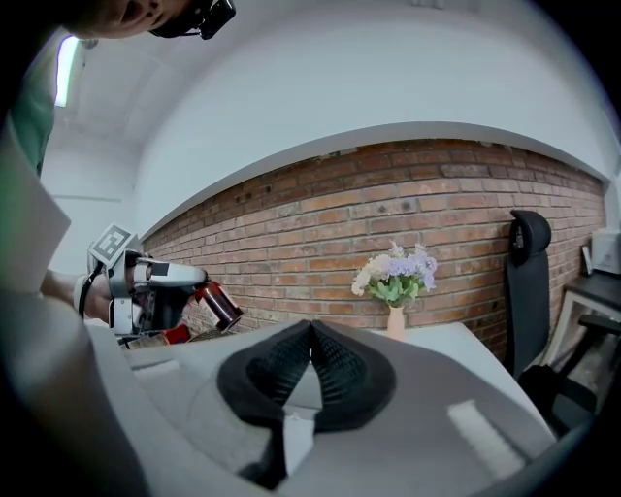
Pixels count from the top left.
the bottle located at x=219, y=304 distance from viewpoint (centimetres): 17.4
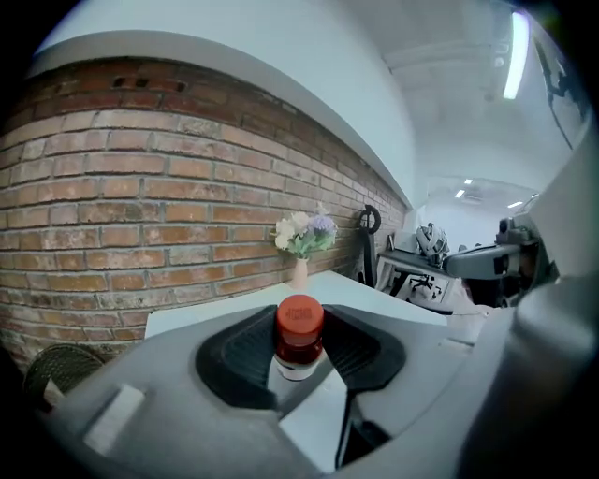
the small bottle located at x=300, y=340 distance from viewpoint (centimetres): 7.9
